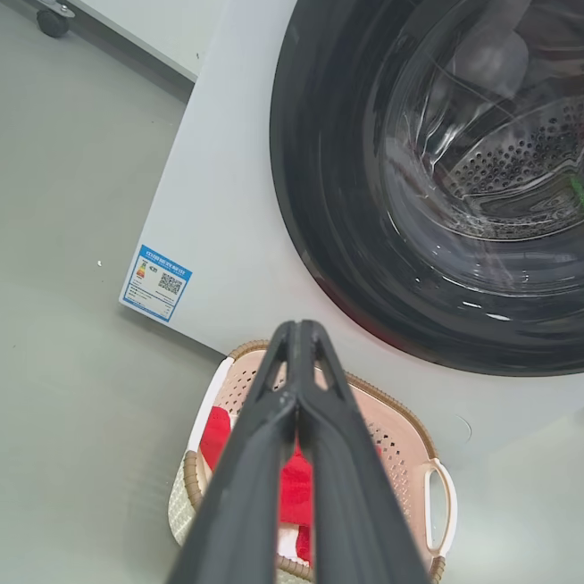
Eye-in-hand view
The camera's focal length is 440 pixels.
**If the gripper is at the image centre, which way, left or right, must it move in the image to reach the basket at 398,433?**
Right

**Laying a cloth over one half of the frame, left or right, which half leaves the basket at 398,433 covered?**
Right

